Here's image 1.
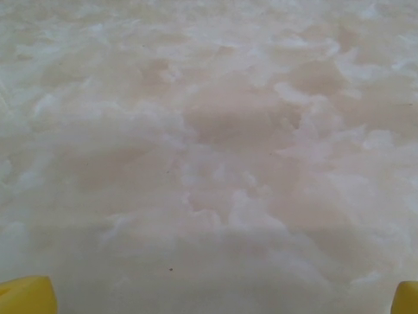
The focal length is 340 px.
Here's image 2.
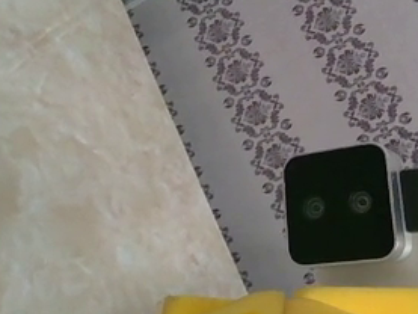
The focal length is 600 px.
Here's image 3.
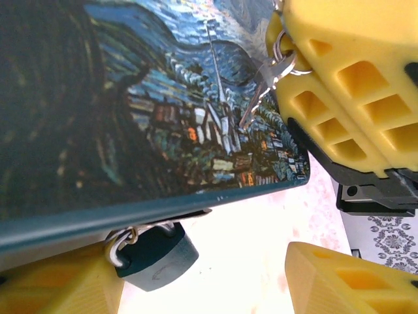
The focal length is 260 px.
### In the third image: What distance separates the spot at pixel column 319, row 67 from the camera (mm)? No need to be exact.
Roughly 75 mm

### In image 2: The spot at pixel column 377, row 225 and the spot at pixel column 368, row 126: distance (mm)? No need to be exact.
Roughly 507 mm

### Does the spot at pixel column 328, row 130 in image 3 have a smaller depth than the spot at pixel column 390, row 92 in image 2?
Yes

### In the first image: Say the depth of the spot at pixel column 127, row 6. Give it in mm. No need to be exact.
Roughly 293 mm

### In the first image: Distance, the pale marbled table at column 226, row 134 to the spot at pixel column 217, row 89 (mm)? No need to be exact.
Roughly 40 mm

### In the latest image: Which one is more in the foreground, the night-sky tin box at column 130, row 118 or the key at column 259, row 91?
The night-sky tin box

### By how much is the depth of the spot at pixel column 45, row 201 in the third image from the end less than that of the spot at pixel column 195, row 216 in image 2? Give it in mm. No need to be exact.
469 mm

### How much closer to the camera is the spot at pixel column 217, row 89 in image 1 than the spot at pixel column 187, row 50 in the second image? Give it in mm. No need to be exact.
564 mm

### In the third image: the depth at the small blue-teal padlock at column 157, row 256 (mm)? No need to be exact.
Roughly 86 mm

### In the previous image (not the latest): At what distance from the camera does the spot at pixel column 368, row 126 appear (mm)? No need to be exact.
Roughly 683 mm

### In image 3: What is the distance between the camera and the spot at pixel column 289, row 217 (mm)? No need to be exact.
Roughly 290 mm

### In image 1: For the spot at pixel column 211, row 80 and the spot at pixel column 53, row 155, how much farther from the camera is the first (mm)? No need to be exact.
Roughly 36 mm

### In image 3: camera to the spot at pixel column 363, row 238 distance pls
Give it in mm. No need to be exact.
Roughly 562 mm

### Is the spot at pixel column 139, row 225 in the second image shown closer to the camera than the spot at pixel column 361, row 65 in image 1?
No

